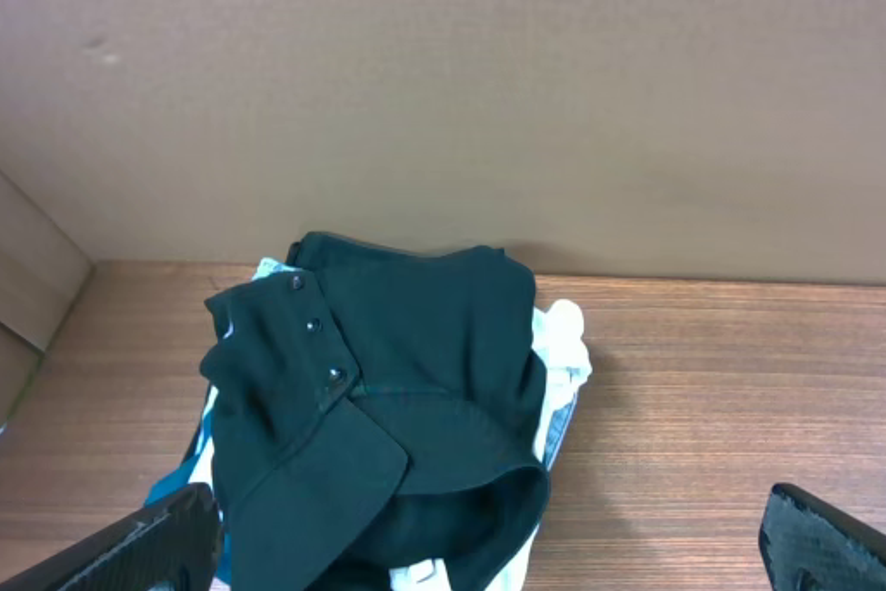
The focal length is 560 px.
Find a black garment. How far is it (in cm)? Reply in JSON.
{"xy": [373, 370], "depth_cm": 32.2}
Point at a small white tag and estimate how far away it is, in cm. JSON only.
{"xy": [418, 581], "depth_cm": 29.5}
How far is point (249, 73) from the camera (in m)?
0.37
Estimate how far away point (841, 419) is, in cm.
46.2
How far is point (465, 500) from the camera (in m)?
0.30
